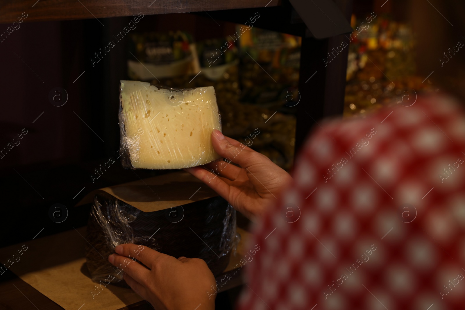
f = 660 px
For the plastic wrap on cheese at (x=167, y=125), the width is 125 millimeters.
